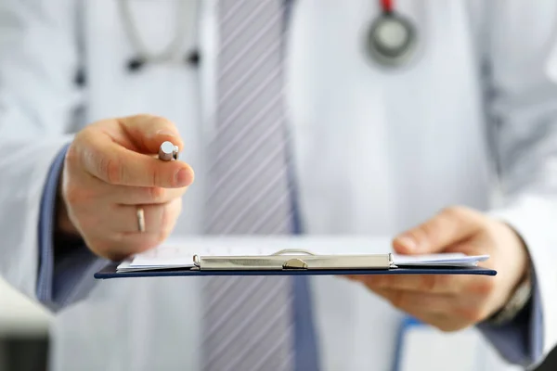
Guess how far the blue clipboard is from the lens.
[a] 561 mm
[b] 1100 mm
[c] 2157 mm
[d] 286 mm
[a] 561 mm
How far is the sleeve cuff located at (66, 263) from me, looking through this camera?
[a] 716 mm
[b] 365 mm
[a] 716 mm
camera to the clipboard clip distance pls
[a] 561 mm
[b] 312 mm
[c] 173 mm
[a] 561 mm
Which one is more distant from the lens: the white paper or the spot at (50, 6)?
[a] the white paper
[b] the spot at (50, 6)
[b] the spot at (50, 6)
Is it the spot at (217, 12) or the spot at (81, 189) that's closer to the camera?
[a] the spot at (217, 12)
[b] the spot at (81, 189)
[b] the spot at (81, 189)
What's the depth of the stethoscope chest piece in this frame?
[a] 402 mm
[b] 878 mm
[b] 878 mm
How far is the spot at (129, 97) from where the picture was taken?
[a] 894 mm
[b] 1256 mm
[a] 894 mm
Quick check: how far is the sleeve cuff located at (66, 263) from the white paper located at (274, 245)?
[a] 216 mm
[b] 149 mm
[b] 149 mm
